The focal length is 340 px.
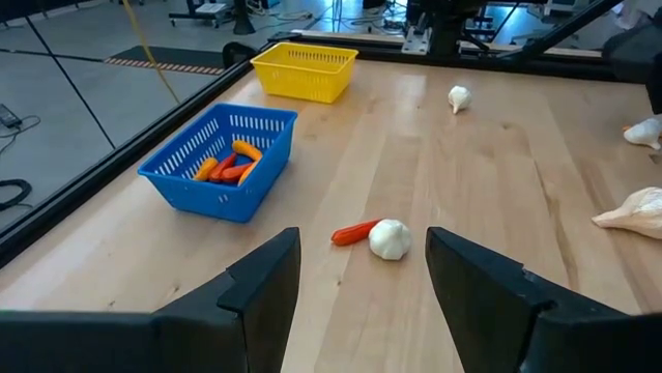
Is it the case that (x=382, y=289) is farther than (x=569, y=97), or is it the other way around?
(x=569, y=97)

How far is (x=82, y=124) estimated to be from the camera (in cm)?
224.2

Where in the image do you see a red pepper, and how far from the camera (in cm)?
[354, 232], 31.6 cm

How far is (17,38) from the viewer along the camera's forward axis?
3684 mm

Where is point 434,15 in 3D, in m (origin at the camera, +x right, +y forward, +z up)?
(0.193, 0.625, 0.320)

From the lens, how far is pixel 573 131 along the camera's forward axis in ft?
1.538

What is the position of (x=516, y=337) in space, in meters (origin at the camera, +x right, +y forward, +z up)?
(0.035, 0.062, -0.029)

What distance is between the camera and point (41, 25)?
159.74 inches

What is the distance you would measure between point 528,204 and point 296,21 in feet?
13.255

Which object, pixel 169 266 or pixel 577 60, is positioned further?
pixel 577 60

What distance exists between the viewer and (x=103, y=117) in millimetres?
2312

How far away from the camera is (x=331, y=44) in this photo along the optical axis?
0.757 meters

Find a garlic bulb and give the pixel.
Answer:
(390, 240)

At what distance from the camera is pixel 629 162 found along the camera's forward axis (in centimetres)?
41.0

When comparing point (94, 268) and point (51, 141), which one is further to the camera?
point (51, 141)

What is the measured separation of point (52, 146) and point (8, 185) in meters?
0.375

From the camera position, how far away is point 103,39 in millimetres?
3587

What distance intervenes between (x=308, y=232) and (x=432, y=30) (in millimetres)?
517

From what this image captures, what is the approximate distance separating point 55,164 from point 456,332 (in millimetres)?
2423
